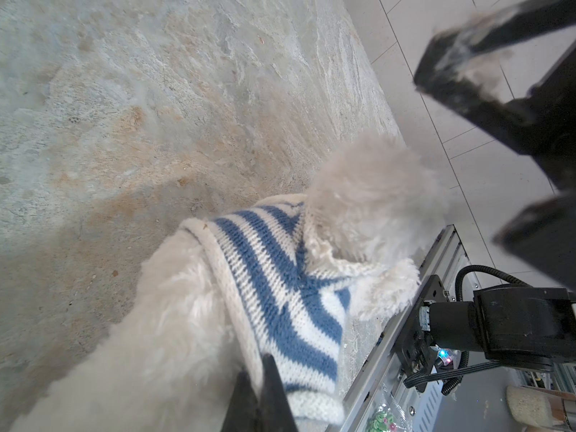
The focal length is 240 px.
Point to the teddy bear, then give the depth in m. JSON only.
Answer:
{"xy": [167, 318], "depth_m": 0.074}

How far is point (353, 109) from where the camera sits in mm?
465

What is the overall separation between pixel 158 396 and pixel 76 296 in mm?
118

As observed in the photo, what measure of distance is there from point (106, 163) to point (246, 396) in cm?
18.0

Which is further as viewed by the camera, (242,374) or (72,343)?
(72,343)

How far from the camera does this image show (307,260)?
0.101 m

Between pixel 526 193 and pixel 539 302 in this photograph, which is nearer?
pixel 539 302

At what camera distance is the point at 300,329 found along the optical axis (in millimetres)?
96

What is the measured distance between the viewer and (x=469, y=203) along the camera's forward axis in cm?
61.3

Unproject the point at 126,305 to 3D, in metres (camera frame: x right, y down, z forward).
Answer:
(-0.111, 0.057, 0.150)

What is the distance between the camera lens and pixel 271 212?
10.9 centimetres

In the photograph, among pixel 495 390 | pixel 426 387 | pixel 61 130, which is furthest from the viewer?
pixel 495 390

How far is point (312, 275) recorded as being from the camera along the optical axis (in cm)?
10.0

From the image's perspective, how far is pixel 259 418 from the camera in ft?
0.210

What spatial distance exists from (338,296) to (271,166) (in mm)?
195

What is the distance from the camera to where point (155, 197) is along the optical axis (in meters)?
0.184

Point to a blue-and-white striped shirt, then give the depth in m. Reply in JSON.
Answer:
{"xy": [280, 284], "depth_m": 0.094}

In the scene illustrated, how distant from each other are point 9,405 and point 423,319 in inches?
17.75

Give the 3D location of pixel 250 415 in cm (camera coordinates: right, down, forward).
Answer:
(-1.0, 5.0, 6.1)
